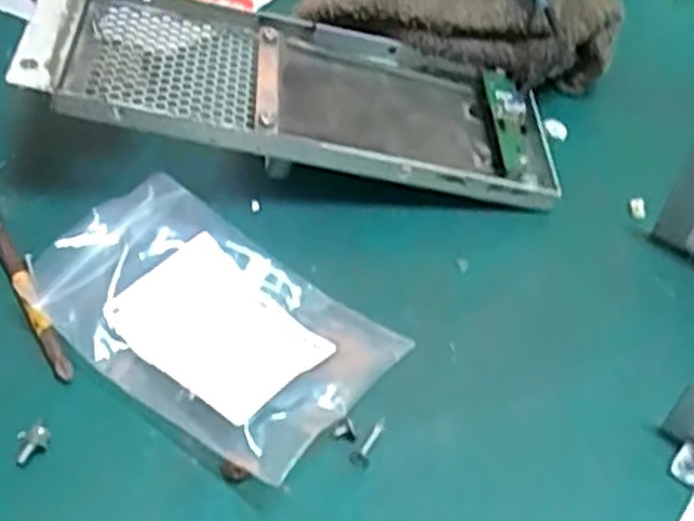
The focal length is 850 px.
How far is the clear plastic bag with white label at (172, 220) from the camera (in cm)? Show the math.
Edge pixels: (64, 234), (343, 421)
Actual size ≈ 11.8 cm
Size in the image = √((343 - 64)² + (421 - 234)²) = 336 px
Distance from the camera = focal length × actual size / size in the image = 850 × 11.8 / 336 = 29.9 cm
